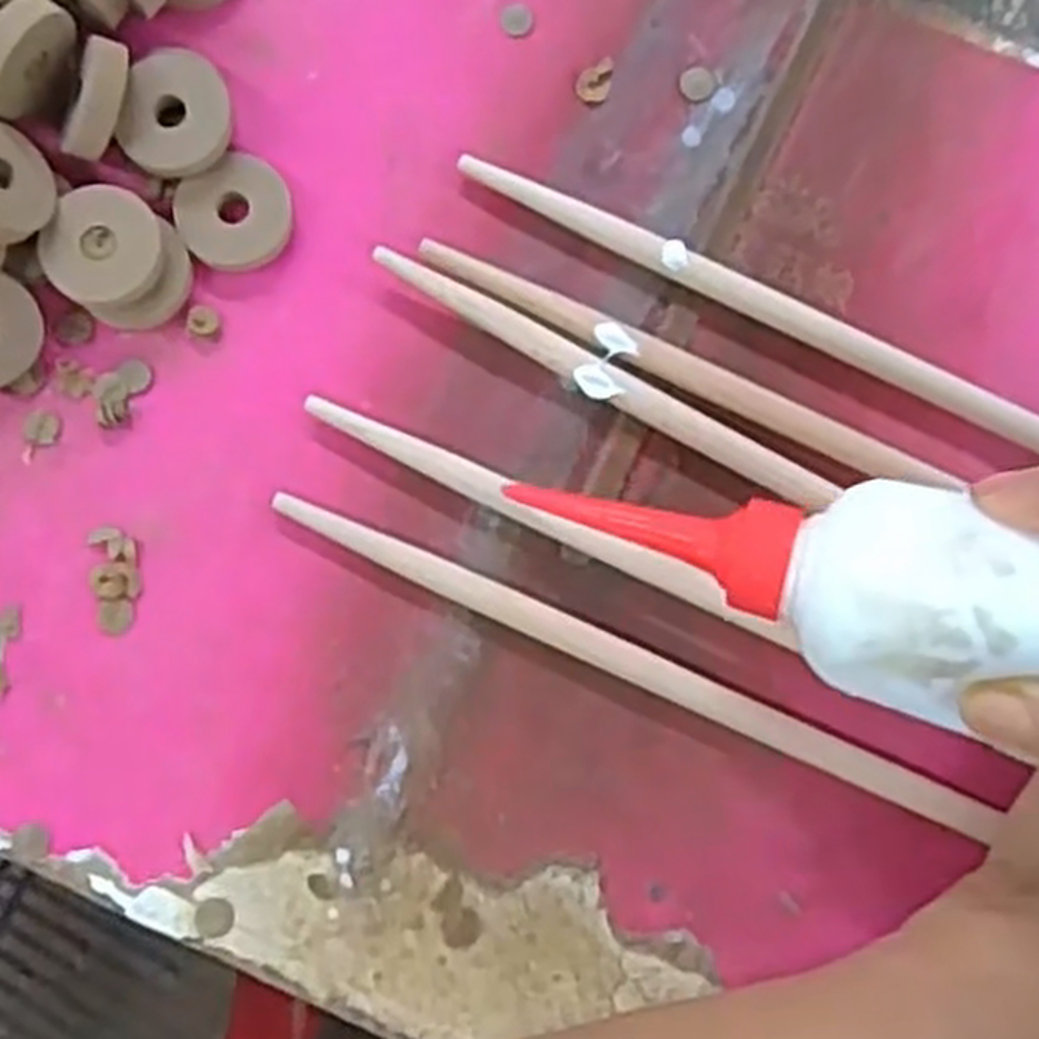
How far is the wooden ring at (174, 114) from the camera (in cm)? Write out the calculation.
Edge pixels: (173, 48), (173, 180)
Real size ≈ 4.0 cm
Size in pixels = 180 - 48 = 132 px
Focal length ≈ 1180 px
Distance from the camera = focal length * real size / size in pixels = 1180 * 4.0 / 132 = 35.8 cm
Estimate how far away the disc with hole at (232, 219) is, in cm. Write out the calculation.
Edge pixels: (171, 212), (293, 212)
Real size ≈ 3.7 cm
Size in pixels = 293 - 171 = 122 px
Distance from the camera = focal length * real size / size in pixels = 1180 * 3.7 / 122 = 35.8 cm
